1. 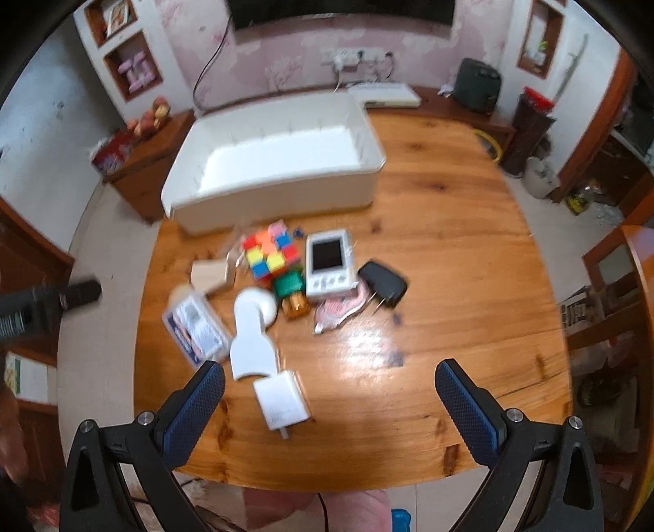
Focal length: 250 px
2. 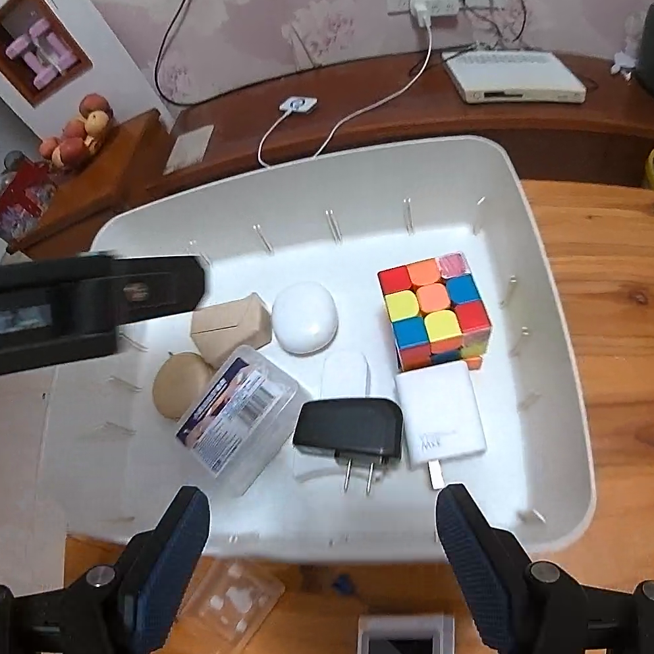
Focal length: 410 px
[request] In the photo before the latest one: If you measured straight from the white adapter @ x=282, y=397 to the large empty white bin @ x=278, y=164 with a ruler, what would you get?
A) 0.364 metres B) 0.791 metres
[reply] A
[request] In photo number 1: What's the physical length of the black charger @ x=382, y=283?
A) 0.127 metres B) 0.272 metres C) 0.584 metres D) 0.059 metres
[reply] D
